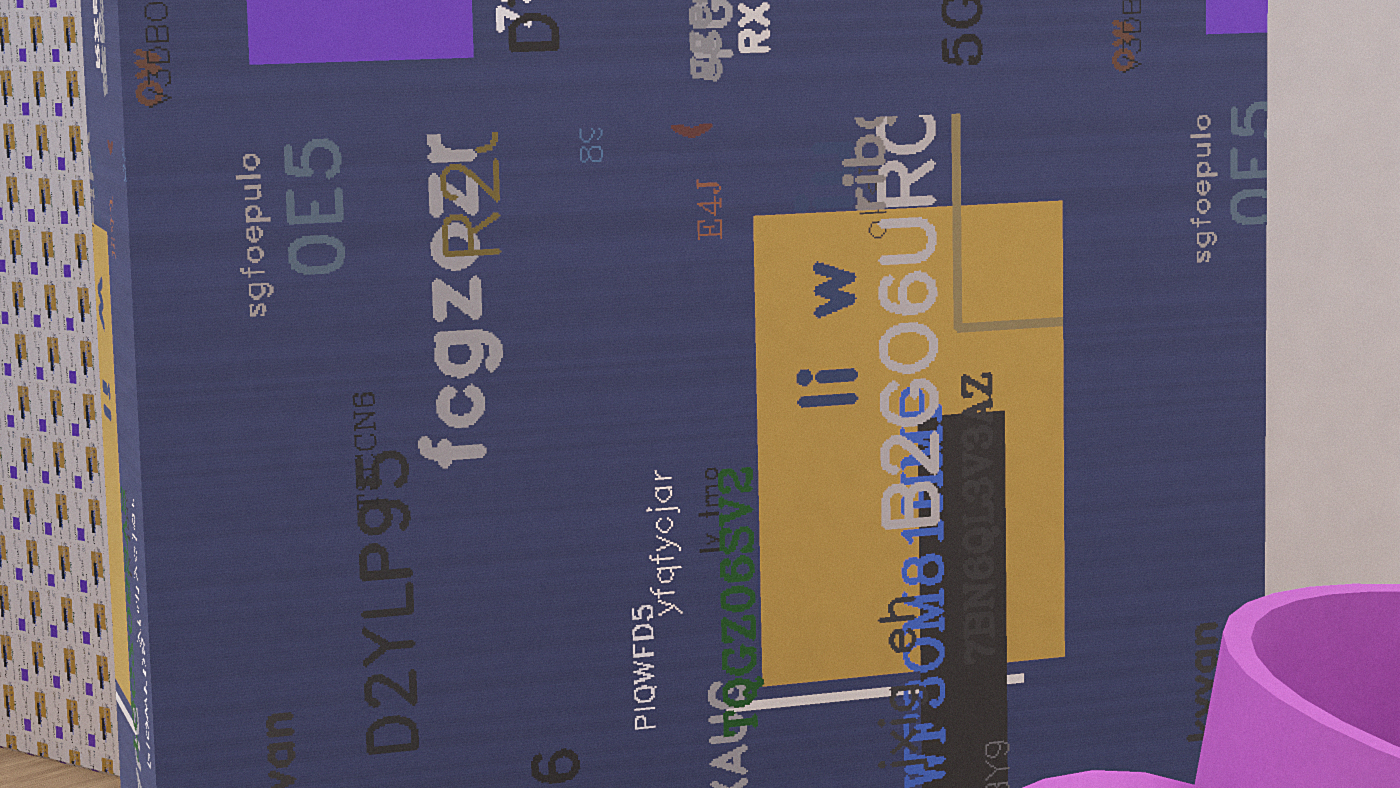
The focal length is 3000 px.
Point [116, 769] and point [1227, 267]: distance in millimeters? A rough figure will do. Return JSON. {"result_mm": 3016}
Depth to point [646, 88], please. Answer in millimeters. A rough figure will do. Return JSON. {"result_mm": 537}
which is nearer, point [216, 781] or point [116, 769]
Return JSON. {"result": "point [216, 781]"}
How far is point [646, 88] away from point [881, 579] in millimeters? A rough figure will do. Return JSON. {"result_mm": 103}
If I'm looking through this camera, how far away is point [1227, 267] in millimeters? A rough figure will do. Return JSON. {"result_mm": 578}
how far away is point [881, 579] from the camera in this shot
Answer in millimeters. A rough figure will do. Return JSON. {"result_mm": 564}
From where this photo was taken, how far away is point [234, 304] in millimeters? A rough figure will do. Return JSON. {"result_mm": 520}
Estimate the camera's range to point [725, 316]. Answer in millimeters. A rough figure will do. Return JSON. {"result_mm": 548}
